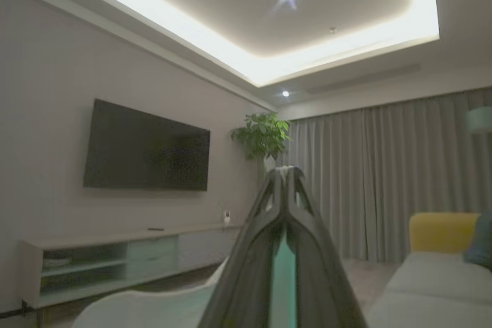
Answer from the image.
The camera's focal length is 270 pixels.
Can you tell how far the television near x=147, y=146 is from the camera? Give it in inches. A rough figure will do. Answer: 95
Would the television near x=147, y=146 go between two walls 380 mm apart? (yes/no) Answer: no
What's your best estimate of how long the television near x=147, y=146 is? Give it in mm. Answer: 1143
